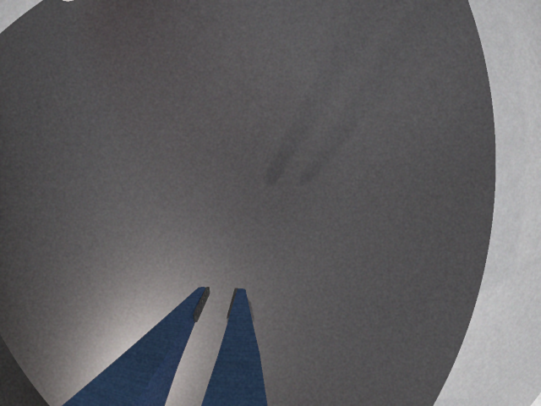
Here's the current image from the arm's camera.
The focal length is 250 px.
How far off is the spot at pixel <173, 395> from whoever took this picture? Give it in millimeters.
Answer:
218 millimeters
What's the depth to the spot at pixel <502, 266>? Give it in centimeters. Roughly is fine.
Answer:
95 centimeters
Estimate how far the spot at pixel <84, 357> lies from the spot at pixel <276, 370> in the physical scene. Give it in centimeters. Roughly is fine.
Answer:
23 centimeters
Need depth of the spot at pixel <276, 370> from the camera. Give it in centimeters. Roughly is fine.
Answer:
21 centimeters
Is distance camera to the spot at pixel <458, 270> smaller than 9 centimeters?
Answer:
no
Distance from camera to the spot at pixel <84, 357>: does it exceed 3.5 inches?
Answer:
yes
